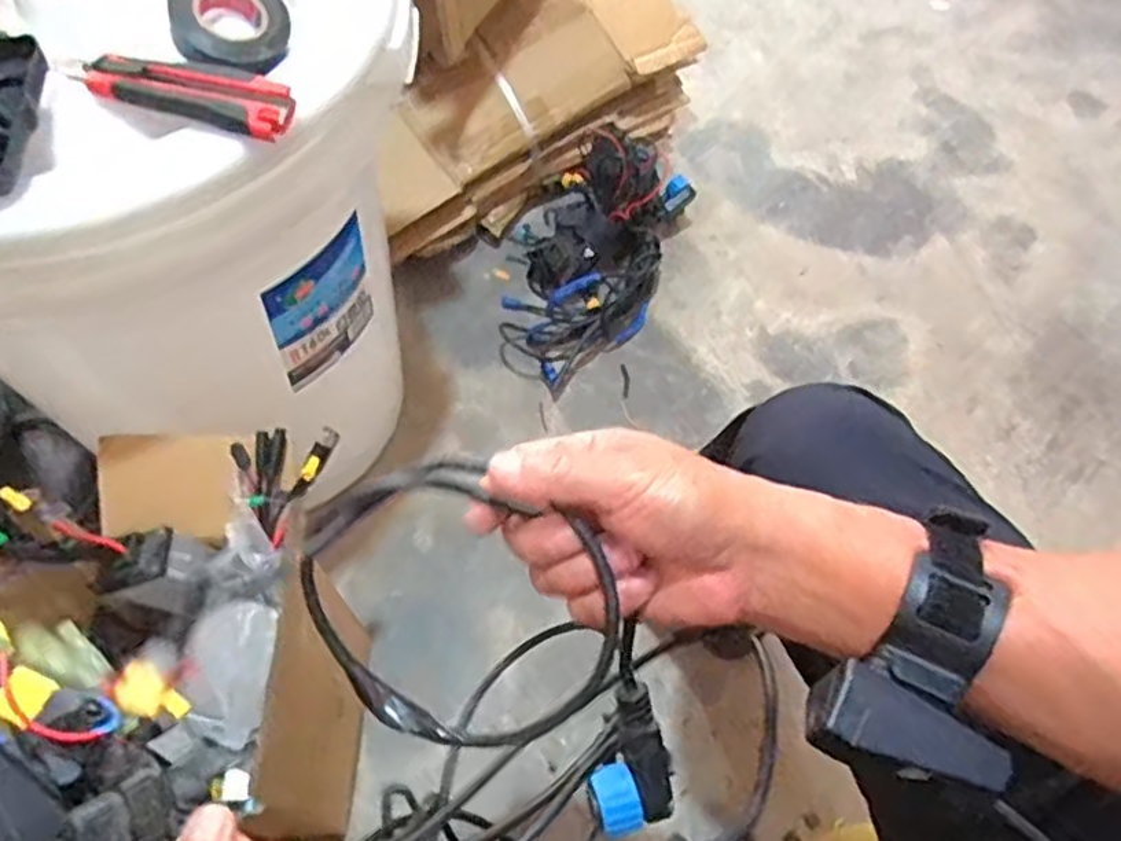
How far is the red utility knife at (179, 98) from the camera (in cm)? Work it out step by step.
Opposite edges: (57, 63), (292, 121)
Actual span across the view ≈ 14.4 cm
Apparent span = √((292 − 57)² + (121 − 63)²) = 242 px
Focal length ≈ 820 px
Distance = focal length × actual span ÷ apparent span = 820 × 14.4 ÷ 242 = 48.8 cm
